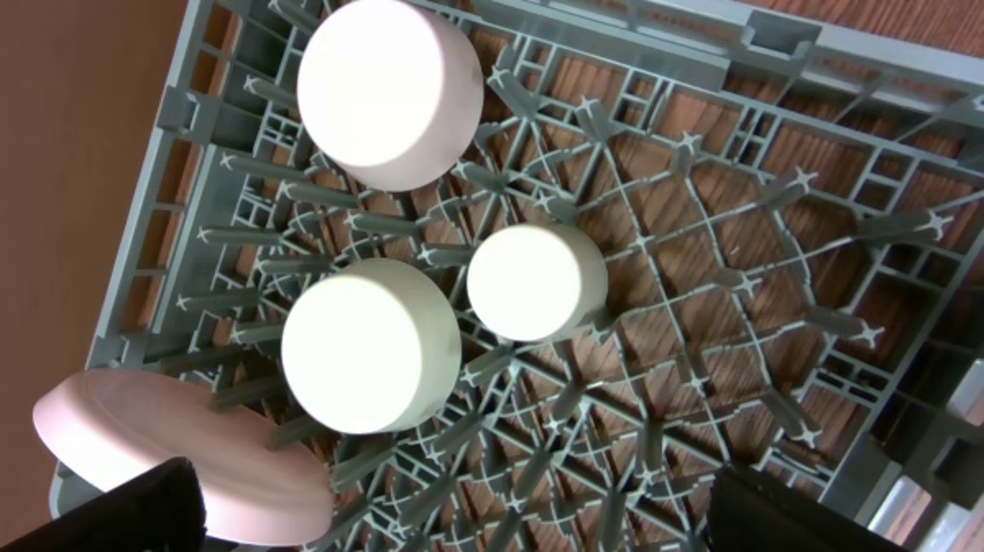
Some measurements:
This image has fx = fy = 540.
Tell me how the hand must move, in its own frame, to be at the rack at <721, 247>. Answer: Right: 16.4 cm, down: 3.9 cm, forward: 24.0 cm.
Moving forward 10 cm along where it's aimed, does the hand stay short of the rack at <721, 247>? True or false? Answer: True.
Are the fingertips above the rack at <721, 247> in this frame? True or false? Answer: False.
